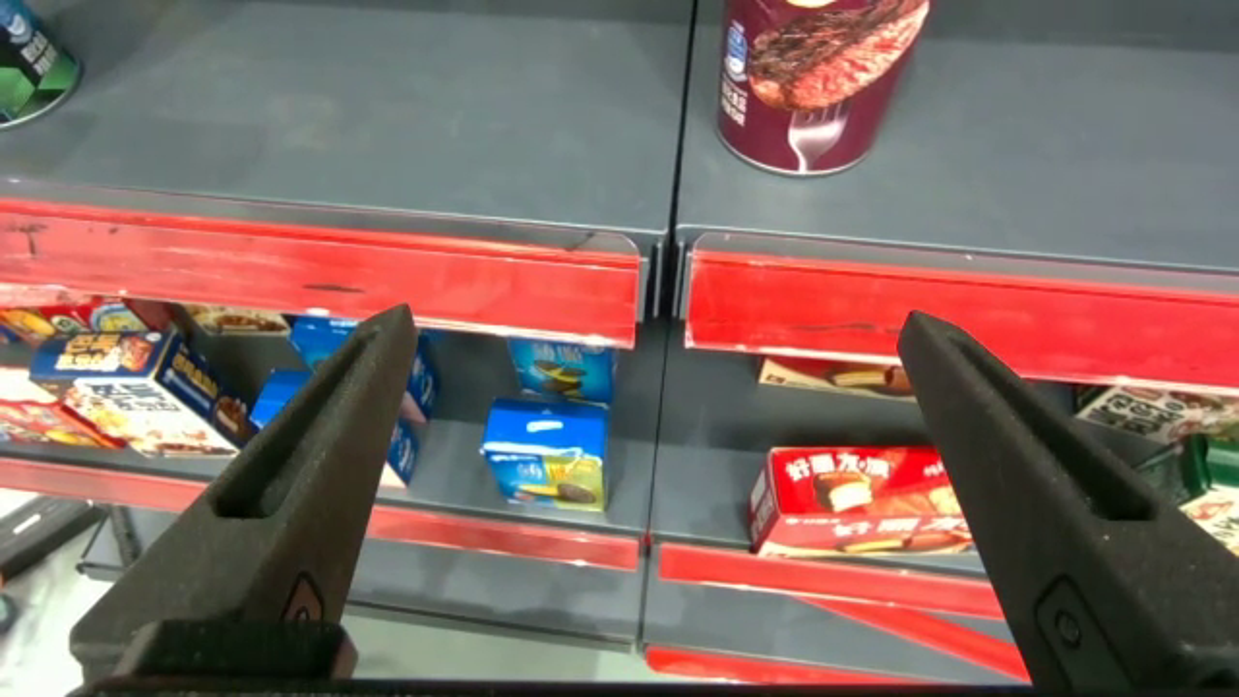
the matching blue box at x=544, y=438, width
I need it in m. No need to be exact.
0.10 metres.
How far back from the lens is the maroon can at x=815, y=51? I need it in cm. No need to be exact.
23 centimetres.
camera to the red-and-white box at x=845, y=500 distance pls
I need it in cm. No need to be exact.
51 centimetres.
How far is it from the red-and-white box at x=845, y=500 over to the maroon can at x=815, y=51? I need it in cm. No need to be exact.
38 centimetres.
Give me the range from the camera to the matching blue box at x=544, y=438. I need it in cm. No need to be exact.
51 centimetres.
